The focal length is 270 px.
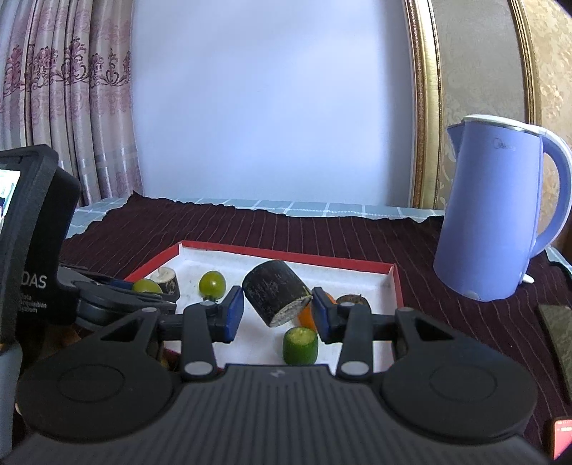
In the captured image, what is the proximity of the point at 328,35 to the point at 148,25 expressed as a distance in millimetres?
877

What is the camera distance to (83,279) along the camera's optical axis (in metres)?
0.142

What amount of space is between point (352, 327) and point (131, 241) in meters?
0.517

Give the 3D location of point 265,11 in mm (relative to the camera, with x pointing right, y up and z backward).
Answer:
(-44, 764, -711)

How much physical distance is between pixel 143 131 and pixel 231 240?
3.190 feet

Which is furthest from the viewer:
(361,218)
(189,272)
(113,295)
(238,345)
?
(361,218)

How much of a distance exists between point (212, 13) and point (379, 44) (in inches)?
25.59

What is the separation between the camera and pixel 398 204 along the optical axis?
2.645 ft

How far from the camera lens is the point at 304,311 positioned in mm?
244

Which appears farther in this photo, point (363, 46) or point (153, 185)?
point (153, 185)

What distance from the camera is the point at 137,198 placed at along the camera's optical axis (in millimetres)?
761

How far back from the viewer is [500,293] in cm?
24.9

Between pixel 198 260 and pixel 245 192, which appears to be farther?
pixel 245 192

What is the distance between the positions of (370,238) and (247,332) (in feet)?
0.960

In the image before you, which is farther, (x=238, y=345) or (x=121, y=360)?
(x=238, y=345)

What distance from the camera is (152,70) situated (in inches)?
38.00

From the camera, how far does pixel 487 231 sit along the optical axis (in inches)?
9.76

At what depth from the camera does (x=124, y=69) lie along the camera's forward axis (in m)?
1.002

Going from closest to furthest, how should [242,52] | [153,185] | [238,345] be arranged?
1. [238,345]
2. [242,52]
3. [153,185]

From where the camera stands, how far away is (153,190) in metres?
1.206

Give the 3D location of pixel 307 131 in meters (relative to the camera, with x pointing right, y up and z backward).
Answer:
(0.097, 0.318, -0.837)

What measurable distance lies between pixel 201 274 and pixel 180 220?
0.255 meters

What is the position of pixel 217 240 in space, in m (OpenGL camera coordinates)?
(-0.111, -0.022, -0.481)
